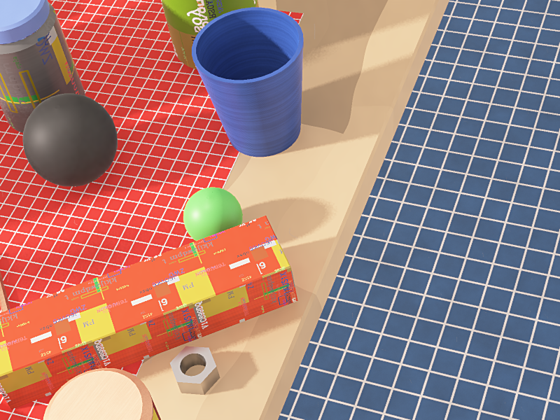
- Edge to edge, how wide is the nut located at (190,360)?
- About 0.025 m.
- How wide do my fingers need to spread to hold the ball located at (70,140)?
- Maybe 0.065 m.
- Is the cup located at (252,54) small enough across to fit a 0.1 m opening?
- yes
- What is the true length of the cup located at (252,54), not its size in pixels?
- Somewhere around 0.105 m.
- Where along the depth axis is the cup located at (252,54), counting from the camera?
- Estimated at 0.782 m.
- how far is the cup located at (252,54) from the nut located at (190,360) in real life
- Roughly 0.238 m.
